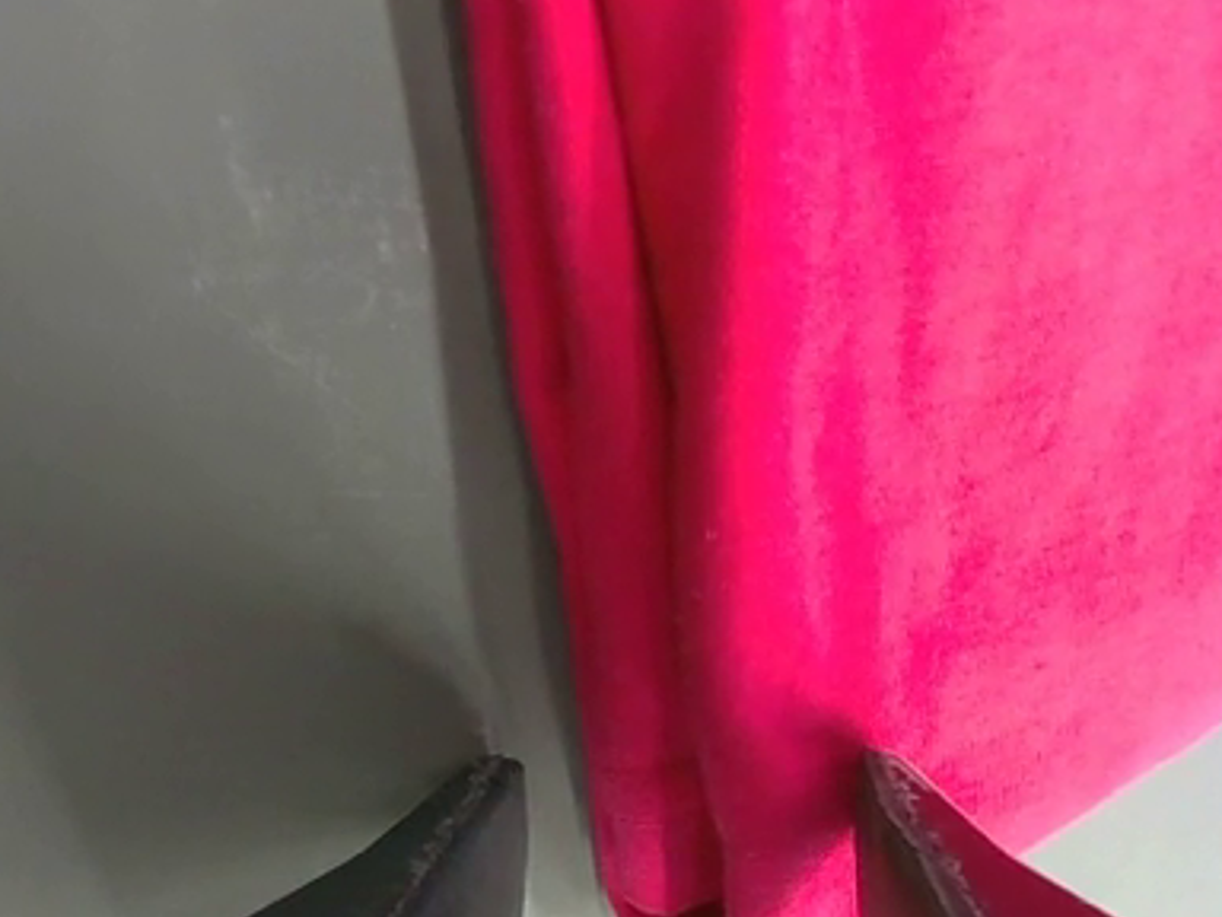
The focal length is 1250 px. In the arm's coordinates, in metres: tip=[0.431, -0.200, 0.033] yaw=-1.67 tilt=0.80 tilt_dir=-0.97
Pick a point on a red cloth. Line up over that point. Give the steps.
Red cloth: pixel (1045, 272)
Going straight down, the gripper lands at: (682, 786)
Offset right in the image ≈ 0.053 m
Offset up in the image ≈ 0.055 m
Image right, in the arm's axes = (cos(yaw), sin(yaw)) = (cos(-1.67), sin(-1.67)) = (-0.099, -0.995)
Image up, in the arm's axes = (-sin(yaw), cos(yaw)) = (0.995, -0.099)
Move = offset right × image right + offset up × image up = 0.053 × (-0.099, -0.995) + 0.055 × (0.995, -0.099) = (0.049, -0.058) m
New position = tip + move = (0.431, -0.200) + (0.049, -0.058) = (0.480, -0.258) m
Length of the move = √(0.049² + (-0.058)²) = 0.076 m
Lined up already (within 0.02 m)? 0.076 ≥ 0.02, so no
